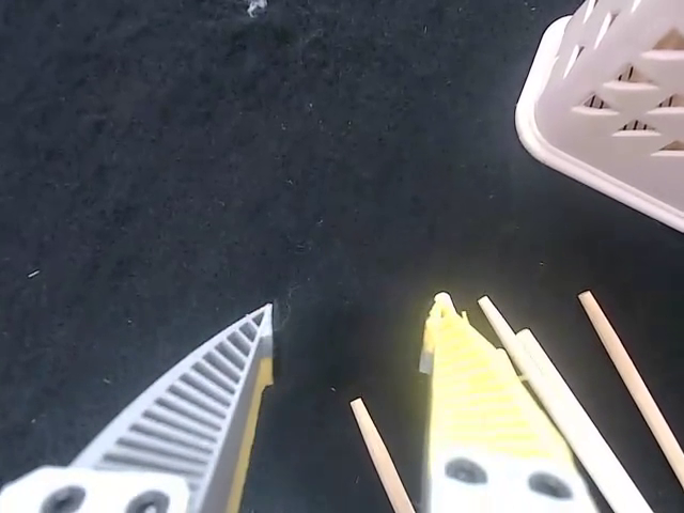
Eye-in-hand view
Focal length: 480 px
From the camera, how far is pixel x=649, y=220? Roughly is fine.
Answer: About 8 in.
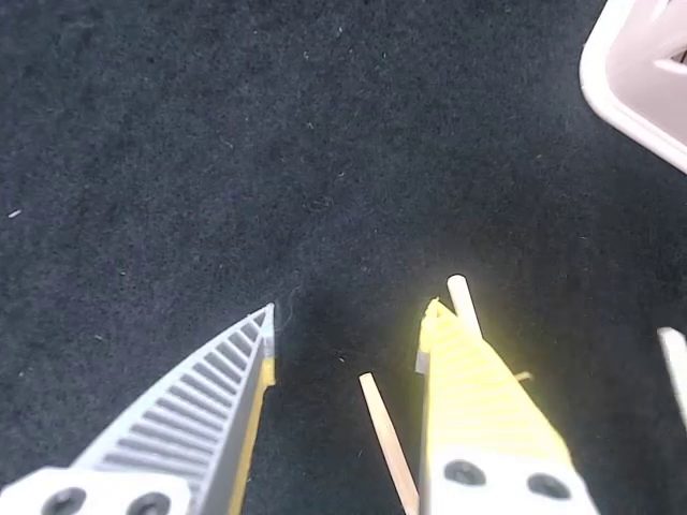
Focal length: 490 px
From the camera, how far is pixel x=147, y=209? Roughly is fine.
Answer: About 6 in.
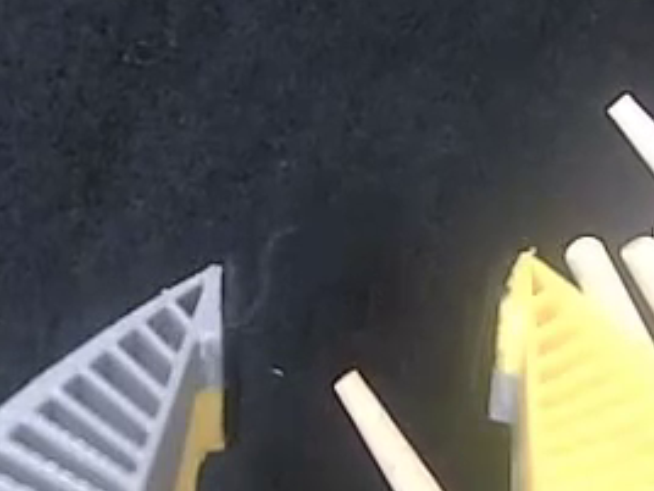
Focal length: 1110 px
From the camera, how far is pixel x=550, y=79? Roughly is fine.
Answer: About 6 in.
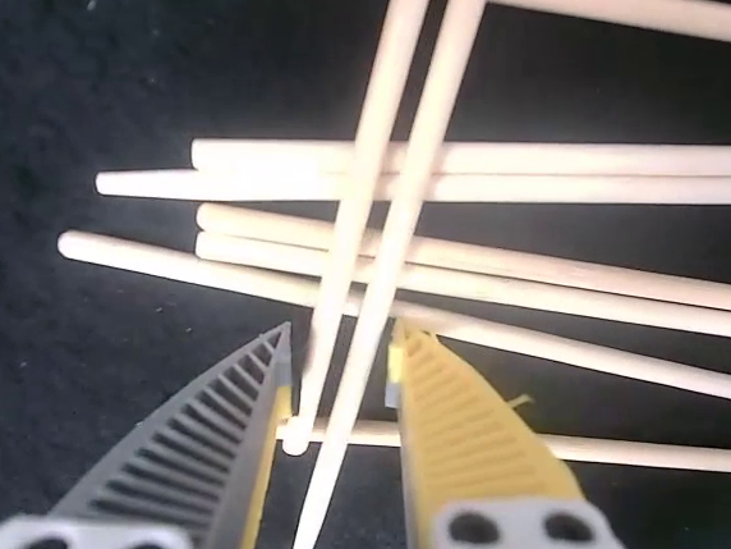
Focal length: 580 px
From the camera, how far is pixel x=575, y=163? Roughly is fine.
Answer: About 4 in.
